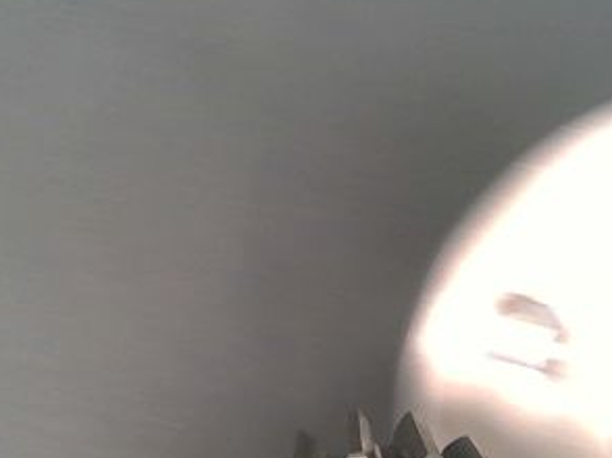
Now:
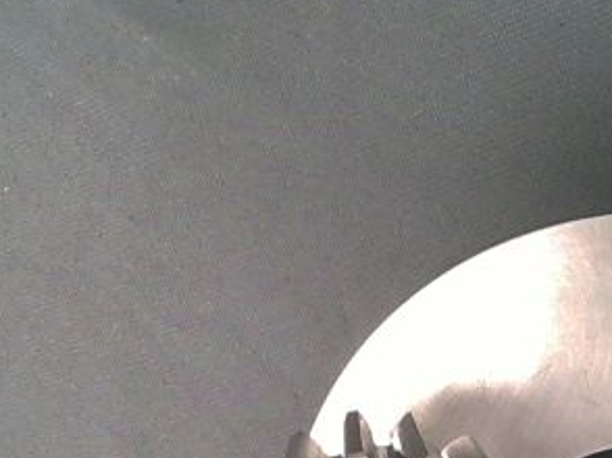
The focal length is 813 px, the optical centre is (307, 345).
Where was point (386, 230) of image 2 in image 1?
[549, 65]
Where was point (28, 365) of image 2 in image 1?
[136, 151]
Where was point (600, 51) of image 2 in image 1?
out of view
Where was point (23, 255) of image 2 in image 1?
[150, 25]
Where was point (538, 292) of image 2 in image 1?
out of view
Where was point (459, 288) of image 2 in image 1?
out of view
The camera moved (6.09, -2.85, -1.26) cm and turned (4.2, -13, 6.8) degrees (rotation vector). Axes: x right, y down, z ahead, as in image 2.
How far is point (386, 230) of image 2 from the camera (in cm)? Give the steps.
Match in image 1: (549, 65)
Lens distortion: small
Corrected for the turn = (549, 65) rotated by (-4.2, 13, -6.8) degrees = (723, 68)
Shift in x = 723 - 386 = 337 px
Pixels from centre = 723 - 307 = 416 px
Depth = (focal length * move right - pixels from centre * move ahead) / shift = (813 * 6.09 - 416 * (-1.26)) / 337 = (4951.17 - (-524.16)) / 337 = 5475.33 / 337 = 16.2 cm
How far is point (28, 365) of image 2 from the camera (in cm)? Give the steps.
Match in image 1: (136, 151)
Lens distortion: small
Corrected for the turn = (136, 151) rotated by (-4.2, 13, -6.8) degrees = (306, 227)
Shift in x = 306 - 28 = 278 px
Pixels from centre = 306 - 307 = -1 px
Depth = (focal length * move right - pixels from centre * move ahead) / shift = (813 * 6.09 - (-1) * (-1.26)) / 278 = (4951.17 - 1.26) / 278 = 4949.91 / 278 = 17.8 cm
